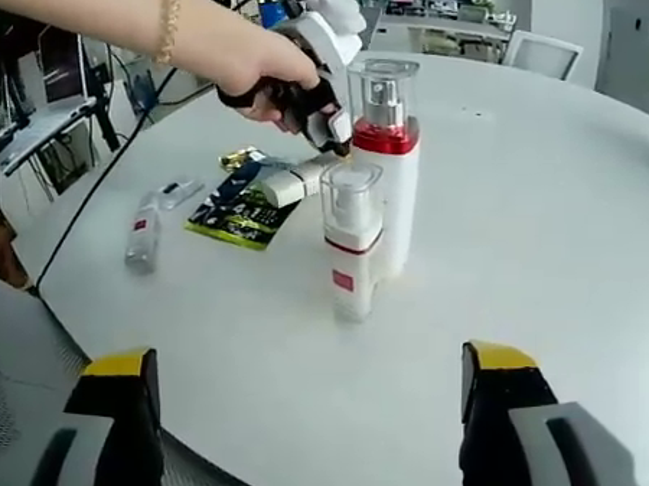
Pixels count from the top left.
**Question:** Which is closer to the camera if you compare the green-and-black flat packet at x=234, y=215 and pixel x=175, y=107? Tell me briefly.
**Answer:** It looks like the green-and-black flat packet at x=234, y=215 is nearer.

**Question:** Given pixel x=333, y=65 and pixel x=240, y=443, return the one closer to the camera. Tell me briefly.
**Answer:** Pixel x=240, y=443, by the look of it.

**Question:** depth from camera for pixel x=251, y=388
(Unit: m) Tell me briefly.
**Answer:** Approximately 0.191 metres.

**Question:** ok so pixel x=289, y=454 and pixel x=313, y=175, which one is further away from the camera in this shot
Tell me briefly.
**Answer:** It's pixel x=313, y=175.

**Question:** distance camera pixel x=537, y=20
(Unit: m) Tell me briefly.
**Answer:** About 1.423 metres from the camera.

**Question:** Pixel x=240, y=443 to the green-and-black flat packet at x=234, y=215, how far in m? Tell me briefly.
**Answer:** Estimated: 0.235 metres.

